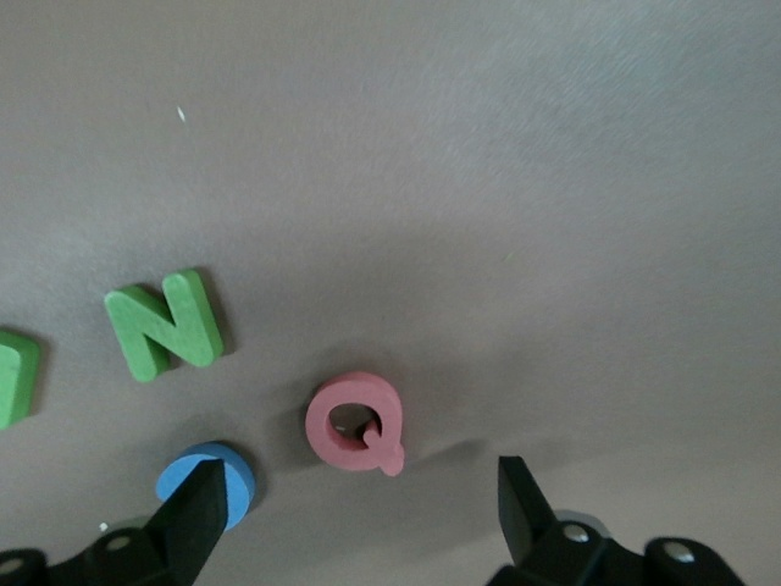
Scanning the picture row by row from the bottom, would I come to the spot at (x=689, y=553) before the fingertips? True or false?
true
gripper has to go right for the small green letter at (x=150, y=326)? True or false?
false
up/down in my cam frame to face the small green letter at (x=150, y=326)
up
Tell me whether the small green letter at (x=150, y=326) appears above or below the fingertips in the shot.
above
